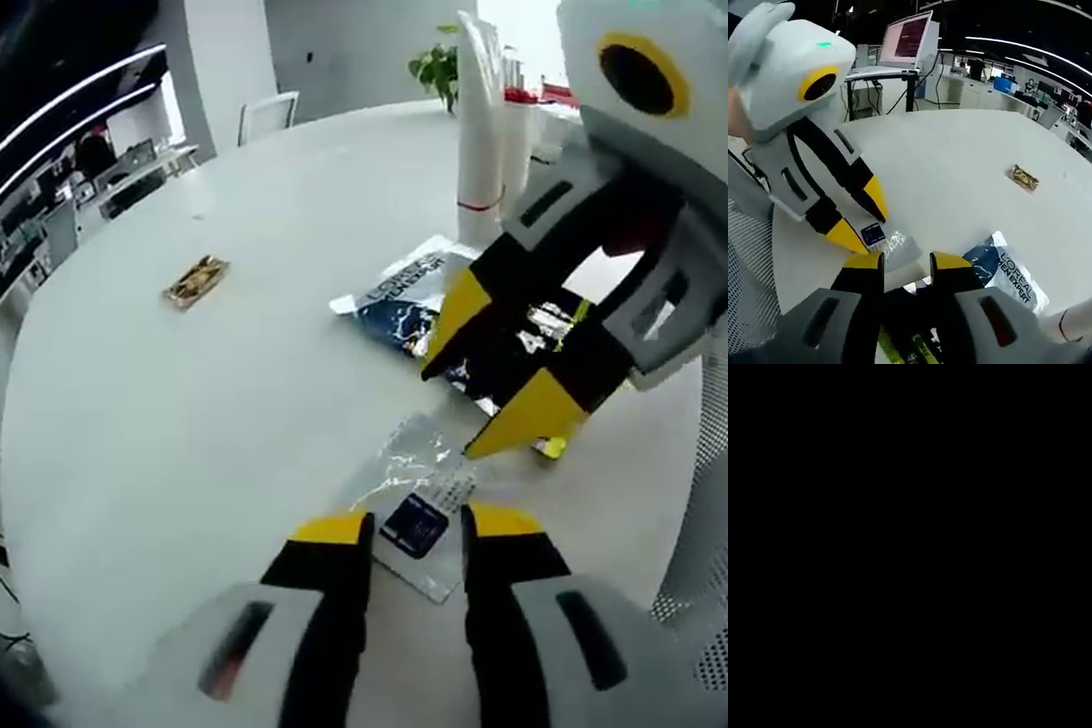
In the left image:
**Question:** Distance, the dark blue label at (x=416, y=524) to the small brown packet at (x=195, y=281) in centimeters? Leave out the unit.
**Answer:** 27.9

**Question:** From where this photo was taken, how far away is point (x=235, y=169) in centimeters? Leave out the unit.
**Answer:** 57.4

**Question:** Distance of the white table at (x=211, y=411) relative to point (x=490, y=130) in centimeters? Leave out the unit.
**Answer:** 25.7

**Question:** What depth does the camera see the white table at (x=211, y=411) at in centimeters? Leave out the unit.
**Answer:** 17.3

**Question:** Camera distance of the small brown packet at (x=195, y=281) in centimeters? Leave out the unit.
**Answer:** 26.9

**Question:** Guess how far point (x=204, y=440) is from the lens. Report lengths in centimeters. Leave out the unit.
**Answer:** 16.1

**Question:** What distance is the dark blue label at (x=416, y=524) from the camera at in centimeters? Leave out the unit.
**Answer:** 12.0

